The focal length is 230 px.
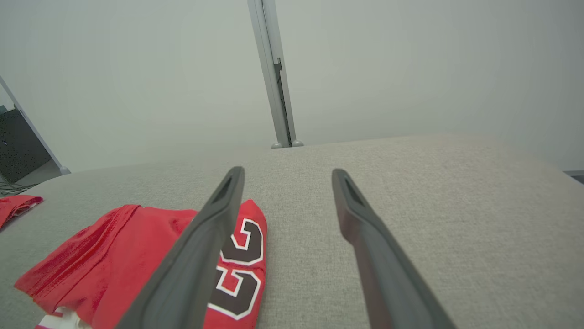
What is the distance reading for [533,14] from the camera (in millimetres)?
481

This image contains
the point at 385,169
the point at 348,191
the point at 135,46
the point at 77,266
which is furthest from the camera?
the point at 135,46

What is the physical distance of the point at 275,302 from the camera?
0.18 m

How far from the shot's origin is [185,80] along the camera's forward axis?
2.211ft

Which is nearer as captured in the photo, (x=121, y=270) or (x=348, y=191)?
(x=348, y=191)

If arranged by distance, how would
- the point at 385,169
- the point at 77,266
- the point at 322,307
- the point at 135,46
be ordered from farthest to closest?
1. the point at 135,46
2. the point at 385,169
3. the point at 77,266
4. the point at 322,307

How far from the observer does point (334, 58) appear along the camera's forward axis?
59.8cm

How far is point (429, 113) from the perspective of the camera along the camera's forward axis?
0.64 metres

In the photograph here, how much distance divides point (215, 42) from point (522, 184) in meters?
0.70

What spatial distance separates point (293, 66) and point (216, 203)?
61.0 centimetres

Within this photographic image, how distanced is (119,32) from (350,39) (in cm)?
65.6

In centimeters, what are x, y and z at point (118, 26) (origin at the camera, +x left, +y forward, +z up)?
(49.3, 61.6, 39.0)

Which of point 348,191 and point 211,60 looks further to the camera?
point 211,60

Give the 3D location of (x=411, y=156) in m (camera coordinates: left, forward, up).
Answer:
(-0.188, 0.343, 0.010)

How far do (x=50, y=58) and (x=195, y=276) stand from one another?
1048 millimetres

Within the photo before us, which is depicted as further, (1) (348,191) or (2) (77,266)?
(2) (77,266)

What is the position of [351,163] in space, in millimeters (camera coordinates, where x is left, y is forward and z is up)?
(-96, 349, -1)

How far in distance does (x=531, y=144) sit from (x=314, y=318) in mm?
868

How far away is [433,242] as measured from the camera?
208 mm

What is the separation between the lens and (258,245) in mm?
204

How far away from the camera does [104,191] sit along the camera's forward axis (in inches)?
15.71

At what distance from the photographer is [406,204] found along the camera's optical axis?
0.25m

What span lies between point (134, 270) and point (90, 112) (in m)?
0.88
